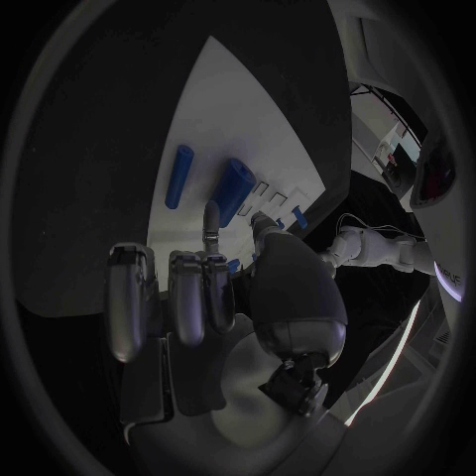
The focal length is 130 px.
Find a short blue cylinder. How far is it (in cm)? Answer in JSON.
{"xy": [183, 158], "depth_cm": 9.2}
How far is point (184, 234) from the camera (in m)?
0.19
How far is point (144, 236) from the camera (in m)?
0.15
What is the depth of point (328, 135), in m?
0.16
